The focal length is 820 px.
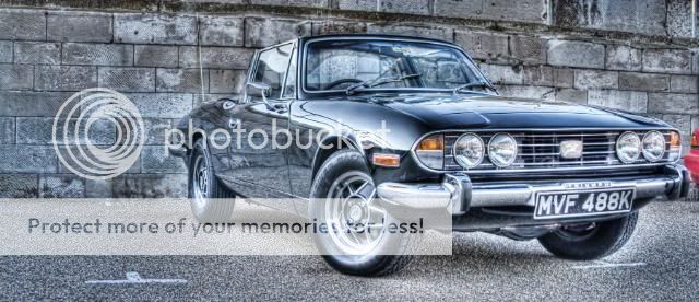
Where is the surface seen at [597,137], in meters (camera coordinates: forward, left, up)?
(4.32, -1.30, 0.07)

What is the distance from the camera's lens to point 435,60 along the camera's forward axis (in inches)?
213

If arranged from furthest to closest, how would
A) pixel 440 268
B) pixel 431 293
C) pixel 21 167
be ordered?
pixel 21 167 > pixel 440 268 > pixel 431 293

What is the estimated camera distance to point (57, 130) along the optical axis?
8430mm

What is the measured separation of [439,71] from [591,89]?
16.7ft

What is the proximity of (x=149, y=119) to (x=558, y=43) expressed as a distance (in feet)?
15.7

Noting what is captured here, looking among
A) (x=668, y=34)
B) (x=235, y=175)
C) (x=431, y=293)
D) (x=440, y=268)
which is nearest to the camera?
(x=431, y=293)

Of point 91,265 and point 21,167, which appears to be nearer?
point 91,265

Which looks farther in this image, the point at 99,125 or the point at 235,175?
the point at 99,125

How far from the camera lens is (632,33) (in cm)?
1023

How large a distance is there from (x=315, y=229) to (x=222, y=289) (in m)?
0.70

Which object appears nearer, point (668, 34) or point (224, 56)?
point (224, 56)

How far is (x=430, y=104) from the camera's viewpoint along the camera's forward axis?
439 cm

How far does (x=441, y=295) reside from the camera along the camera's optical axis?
3.98 m

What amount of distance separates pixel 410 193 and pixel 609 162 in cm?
122

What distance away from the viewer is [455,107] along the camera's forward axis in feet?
14.2

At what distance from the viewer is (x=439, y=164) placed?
3959 millimetres

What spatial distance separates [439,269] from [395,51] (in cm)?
147

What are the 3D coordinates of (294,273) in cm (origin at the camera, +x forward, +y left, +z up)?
(455, 30, -67)

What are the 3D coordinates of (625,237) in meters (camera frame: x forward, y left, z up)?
(4.85, -1.62, -0.51)

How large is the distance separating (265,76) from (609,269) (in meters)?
2.71

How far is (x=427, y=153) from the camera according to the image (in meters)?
3.95

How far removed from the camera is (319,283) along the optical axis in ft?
13.9
